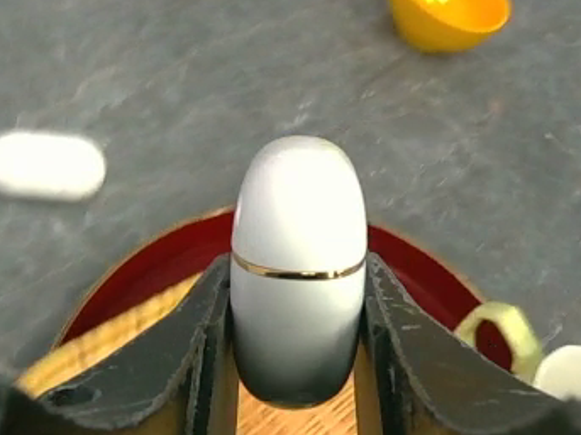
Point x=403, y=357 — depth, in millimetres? Close to 90 millimetres.
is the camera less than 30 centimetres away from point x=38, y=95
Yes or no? no
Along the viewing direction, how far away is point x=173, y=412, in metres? Close to 0.072 metres.
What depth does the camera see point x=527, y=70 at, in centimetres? Looks like 63.8 centimetres.
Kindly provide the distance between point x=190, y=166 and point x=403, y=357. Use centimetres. Estimated: 36.8 centimetres.
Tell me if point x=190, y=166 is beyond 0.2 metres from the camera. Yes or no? yes
